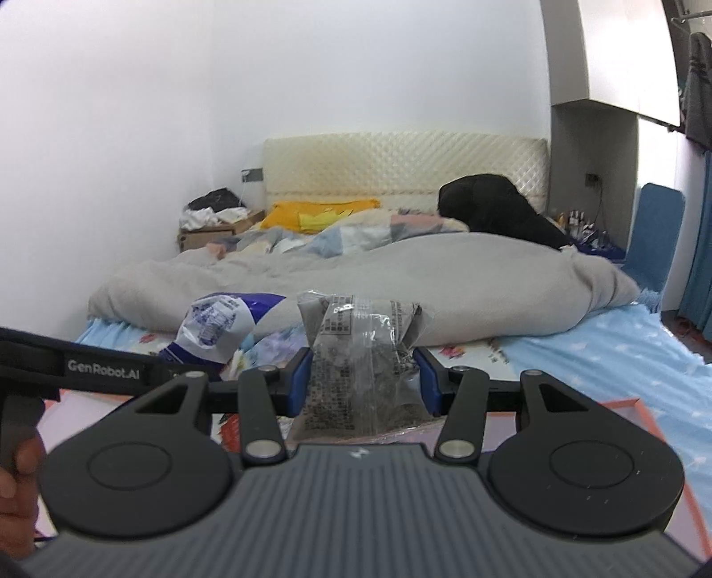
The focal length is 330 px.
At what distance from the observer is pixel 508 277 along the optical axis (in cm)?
78.5

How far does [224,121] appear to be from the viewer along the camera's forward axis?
200.0 centimetres

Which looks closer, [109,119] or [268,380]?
[268,380]

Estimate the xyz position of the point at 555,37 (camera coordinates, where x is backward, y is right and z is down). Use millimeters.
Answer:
(-1319, 1151, -1409)

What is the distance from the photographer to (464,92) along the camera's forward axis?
173.6 cm

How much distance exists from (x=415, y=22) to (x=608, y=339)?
2021 mm

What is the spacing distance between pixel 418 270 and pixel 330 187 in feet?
4.121

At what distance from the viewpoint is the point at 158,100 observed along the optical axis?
1.427 metres

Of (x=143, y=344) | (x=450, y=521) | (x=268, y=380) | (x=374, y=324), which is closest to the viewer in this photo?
(x=450, y=521)

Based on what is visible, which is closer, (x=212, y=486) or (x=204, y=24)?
(x=212, y=486)

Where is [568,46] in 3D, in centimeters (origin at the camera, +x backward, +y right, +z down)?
(-122.4, 114.5, -127.0)

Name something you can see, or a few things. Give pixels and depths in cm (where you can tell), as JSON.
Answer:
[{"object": "blue chair", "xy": [654, 240]}, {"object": "grey blanket", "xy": [401, 285], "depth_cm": 81.1}]

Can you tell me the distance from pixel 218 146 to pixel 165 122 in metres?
0.547

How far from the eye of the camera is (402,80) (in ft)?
5.809

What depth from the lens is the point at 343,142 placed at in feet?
6.184

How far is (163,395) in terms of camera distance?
0.072 m

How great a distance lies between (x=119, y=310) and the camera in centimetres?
76.8

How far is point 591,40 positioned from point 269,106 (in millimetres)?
1996
